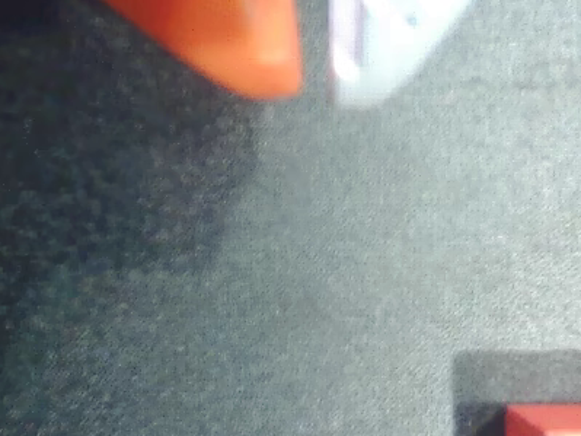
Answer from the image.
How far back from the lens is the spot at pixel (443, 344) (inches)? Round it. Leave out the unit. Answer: 5
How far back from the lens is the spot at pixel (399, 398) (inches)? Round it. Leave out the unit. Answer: 5
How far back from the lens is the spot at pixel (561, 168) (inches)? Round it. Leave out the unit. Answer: 5
